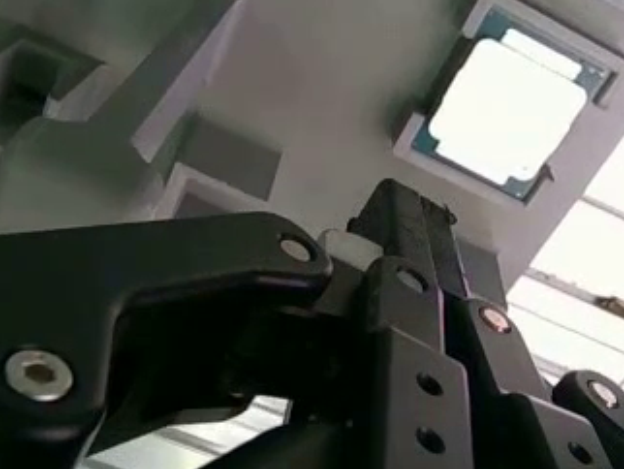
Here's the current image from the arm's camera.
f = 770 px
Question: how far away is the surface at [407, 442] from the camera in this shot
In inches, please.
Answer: I'd estimate 3.1 in.

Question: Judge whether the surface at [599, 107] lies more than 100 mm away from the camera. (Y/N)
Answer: Y

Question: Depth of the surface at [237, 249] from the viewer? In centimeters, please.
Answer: The depth is 10.6 cm.

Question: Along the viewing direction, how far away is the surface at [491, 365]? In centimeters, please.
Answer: That's 10.9 cm.

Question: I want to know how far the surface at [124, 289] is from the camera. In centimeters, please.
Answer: Around 8.8 cm.

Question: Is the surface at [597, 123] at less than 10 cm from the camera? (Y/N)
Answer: N

